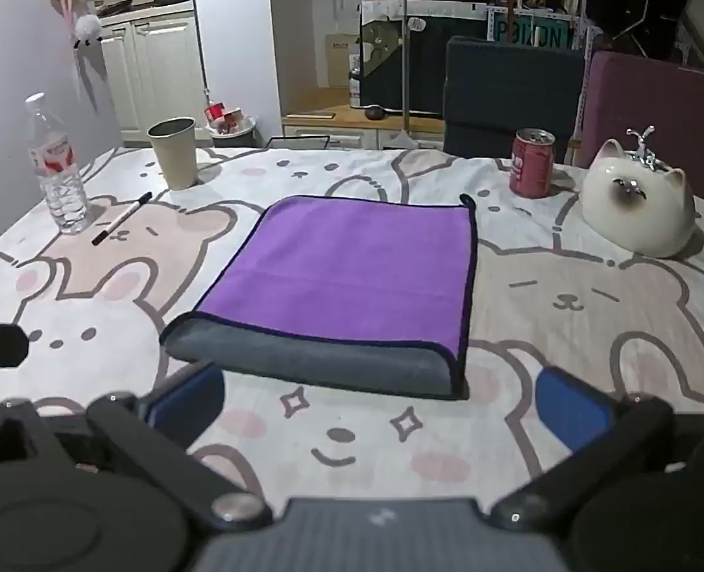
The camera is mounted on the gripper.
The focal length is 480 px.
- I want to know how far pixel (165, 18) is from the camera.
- Pixel (165, 18) sits about 215.0 centimetres away.
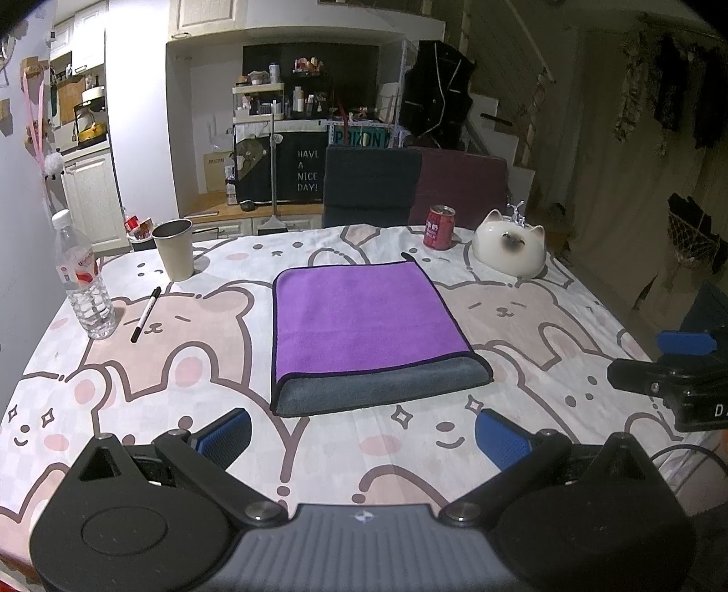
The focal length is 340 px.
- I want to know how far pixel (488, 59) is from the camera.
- Pixel (488, 59) sits about 159.0 centimetres away.
